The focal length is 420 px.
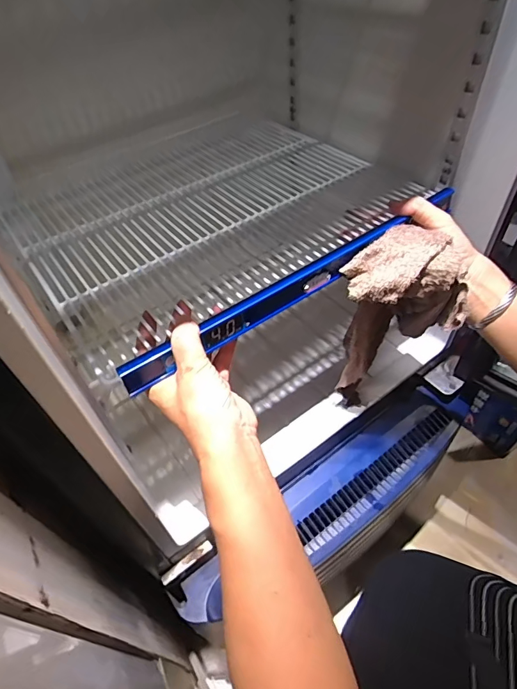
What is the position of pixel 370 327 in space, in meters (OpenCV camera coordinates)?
(0.122, -0.018, 0.452)

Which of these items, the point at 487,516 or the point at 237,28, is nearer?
the point at 237,28

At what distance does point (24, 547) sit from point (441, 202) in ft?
1.614

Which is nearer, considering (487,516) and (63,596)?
(63,596)

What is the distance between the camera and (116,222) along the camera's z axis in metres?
0.487

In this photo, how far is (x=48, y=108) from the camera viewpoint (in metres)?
0.514

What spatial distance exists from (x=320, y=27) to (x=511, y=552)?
91.6 centimetres

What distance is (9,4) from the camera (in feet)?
1.438

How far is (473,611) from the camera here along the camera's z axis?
18.13 inches

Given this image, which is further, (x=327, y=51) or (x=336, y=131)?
(x=336, y=131)

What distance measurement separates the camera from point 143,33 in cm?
53.5

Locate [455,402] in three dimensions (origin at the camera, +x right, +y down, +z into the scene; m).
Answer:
(0.299, 0.088, 0.630)

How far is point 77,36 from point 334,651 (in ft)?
2.188

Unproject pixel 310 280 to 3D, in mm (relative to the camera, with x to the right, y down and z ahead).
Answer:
(49, -61, 395)

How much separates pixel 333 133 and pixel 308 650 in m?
0.595

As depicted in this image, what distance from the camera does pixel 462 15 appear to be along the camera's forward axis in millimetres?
397

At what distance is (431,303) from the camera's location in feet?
1.389

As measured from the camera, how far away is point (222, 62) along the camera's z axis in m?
0.599

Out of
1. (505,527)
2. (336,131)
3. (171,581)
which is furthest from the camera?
(505,527)

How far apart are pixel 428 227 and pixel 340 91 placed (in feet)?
0.813

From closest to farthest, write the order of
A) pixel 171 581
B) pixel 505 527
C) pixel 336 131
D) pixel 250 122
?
pixel 171 581, pixel 336 131, pixel 250 122, pixel 505 527

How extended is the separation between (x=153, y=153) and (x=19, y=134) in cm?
17.5

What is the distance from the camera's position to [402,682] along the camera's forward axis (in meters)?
0.456
